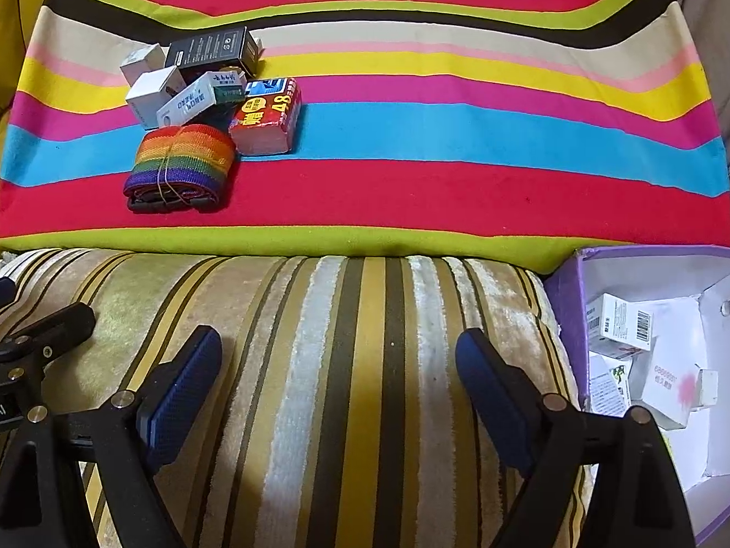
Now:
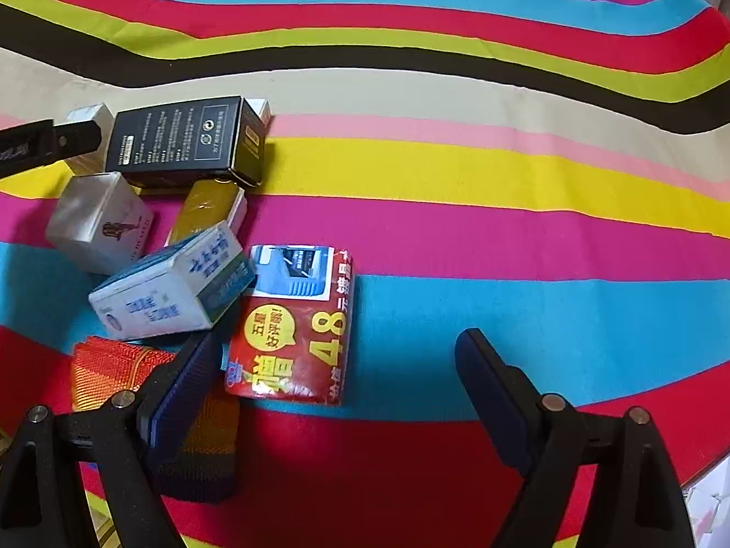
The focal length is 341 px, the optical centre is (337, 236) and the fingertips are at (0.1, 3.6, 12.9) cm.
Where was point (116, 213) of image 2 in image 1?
[173, 84]
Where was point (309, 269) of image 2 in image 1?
[275, 85]
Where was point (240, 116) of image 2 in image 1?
[245, 35]
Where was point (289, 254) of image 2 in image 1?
[266, 81]
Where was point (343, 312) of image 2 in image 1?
[289, 96]
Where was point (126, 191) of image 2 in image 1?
[179, 76]
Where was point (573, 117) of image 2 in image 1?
[472, 36]
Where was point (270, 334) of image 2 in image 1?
[253, 106]
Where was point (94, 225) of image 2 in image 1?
[161, 86]
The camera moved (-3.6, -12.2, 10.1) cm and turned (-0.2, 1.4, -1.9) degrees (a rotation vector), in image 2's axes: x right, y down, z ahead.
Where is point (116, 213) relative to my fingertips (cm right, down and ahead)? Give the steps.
In image 1: (173, 84)
Lens distortion: too large to triangulate
Depth ≈ 13.7 cm
Right of the camera ≈ -10.5 cm
Down from the camera ≈ -1.1 cm
From the fingertips = (right, down, depth) - fingertips = (-10.5, -1.1, 13.7) - (0.1, 3.6, 12.9) = (-10.6, -4.7, 0.8) cm
Would closing now pinch that exact spot? no
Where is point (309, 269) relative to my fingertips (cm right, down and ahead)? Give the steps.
In image 1: (275, 85)
Lens distortion: too large to triangulate
Depth ≈ 12.1 cm
Right of the camera = (x - centre x) × depth / focal length = (309 - 337) × 12.1 / 341 = -1.0 cm
Down from the camera = (y - centre y) × depth / focal length = (269 - 236) × 12.1 / 341 = 1.2 cm
From the fingertips = (right, down, depth) - fingertips = (-1.0, 1.2, 12.1) - (0.1, 3.6, 12.9) = (-1.1, -2.4, -0.8) cm
Would closing now pinch that exact spot? no
